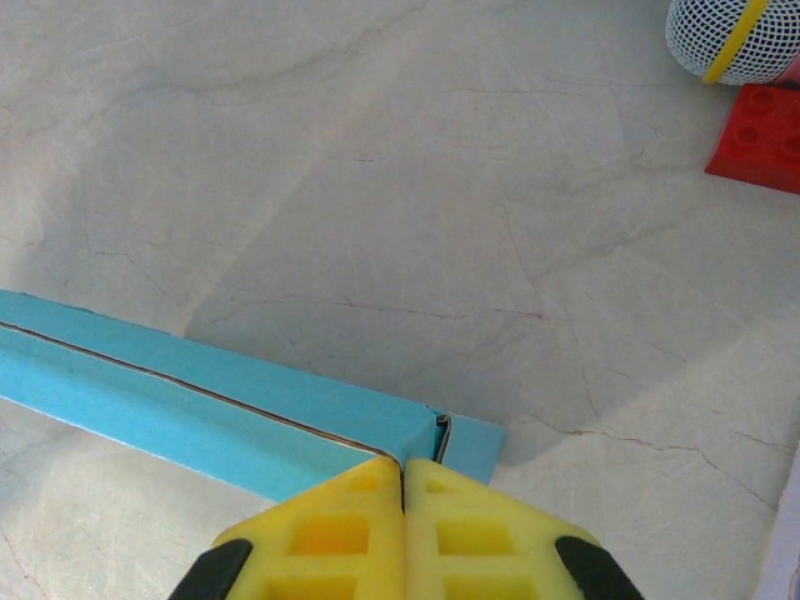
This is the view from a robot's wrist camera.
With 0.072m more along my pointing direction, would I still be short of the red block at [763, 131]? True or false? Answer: true
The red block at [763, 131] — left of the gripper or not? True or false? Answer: false
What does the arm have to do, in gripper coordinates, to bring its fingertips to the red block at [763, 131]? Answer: 0.143m to the right / 0.048m up / 0.134m forward
